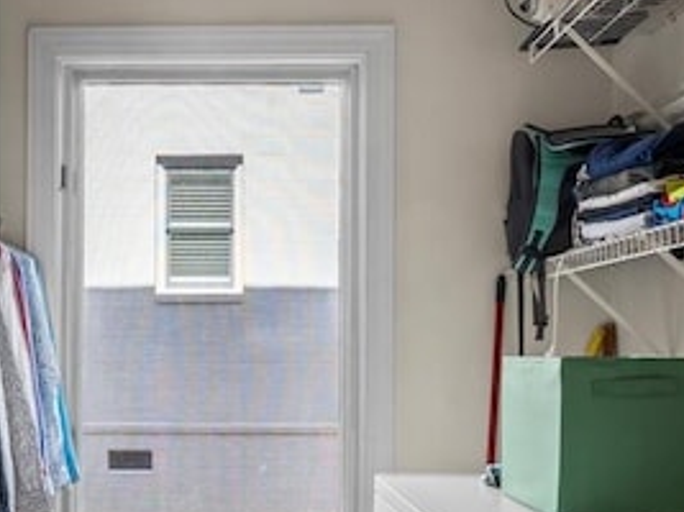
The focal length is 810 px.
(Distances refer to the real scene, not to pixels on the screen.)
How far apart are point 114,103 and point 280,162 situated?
0.57 metres

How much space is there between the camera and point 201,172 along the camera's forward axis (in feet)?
8.62

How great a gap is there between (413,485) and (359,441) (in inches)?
28.3

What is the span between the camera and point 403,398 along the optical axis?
249 cm

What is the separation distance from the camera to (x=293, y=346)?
102 inches

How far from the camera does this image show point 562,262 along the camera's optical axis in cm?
227

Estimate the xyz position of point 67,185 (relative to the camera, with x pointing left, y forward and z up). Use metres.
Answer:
(0.87, 2.50, 0.22)

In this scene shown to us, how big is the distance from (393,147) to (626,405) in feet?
4.30

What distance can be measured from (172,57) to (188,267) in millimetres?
652

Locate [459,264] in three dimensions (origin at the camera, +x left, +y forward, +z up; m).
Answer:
(-0.35, 2.57, -0.04)

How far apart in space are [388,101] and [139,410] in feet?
4.07

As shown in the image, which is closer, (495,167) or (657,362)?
(657,362)

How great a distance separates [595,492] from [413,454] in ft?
3.55

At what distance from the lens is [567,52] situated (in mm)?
2659

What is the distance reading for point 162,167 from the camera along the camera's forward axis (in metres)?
2.61

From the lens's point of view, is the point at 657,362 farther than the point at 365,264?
No

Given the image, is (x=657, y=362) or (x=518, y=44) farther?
(x=518, y=44)

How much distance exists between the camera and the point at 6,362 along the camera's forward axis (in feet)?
6.11

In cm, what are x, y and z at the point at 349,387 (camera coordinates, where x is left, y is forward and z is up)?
(-2, 255, -42)

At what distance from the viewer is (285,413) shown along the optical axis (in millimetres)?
2554

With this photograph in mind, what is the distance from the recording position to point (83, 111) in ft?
8.47
